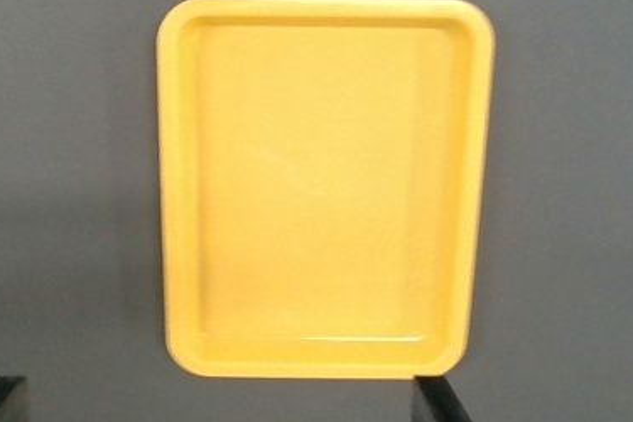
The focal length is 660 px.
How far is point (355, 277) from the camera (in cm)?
59.0
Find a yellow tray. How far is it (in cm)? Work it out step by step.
Position in the image: (323, 120)
Edge pixels: (162, 188), (480, 188)
Size in the image = 480 - 162 = 318 px
Real size ≈ 26.3 cm
Distance = focal length × real size / size in the image = 660 × 26.3 / 318 = 54.6 cm
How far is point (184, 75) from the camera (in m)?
0.534
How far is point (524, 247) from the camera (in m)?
0.580
